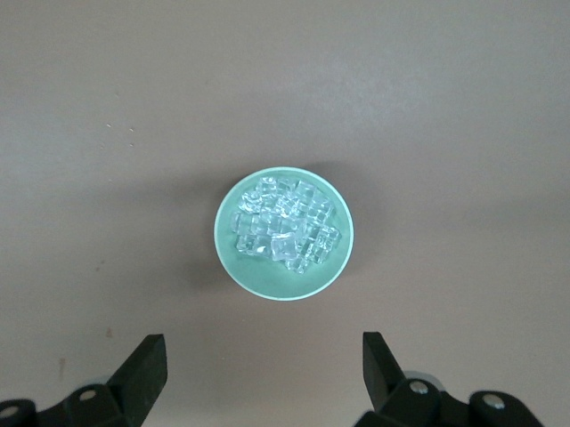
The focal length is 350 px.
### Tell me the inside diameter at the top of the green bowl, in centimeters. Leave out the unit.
12.7

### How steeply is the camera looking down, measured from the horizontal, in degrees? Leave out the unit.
77

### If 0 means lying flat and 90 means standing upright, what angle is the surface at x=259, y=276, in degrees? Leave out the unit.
39

